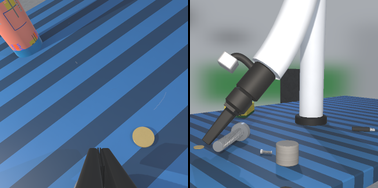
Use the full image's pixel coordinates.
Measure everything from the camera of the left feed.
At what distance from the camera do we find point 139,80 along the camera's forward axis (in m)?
0.188

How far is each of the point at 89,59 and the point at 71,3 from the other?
0.197 meters

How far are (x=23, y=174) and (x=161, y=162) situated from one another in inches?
5.18

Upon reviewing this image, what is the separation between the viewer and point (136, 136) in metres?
0.150

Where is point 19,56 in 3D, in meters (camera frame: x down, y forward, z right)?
(-0.066, 0.272, -0.133)

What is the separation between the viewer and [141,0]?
0.946ft

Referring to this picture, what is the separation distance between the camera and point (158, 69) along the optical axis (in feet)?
0.629

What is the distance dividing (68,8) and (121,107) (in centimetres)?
27.1

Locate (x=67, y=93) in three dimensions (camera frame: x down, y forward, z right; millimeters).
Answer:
(0, 201, -35)

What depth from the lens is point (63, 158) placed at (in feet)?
0.507

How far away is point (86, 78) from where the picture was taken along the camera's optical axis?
209 millimetres

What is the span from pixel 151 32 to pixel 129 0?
4.39 inches

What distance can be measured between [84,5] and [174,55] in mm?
225

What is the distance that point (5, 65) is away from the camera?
26.8 cm

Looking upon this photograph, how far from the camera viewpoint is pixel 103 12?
0.964 feet

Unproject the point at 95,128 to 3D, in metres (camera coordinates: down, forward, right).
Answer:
(0.037, 0.166, 0.001)

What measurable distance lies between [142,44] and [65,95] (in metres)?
0.131

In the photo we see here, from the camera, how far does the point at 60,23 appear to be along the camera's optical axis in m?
0.307
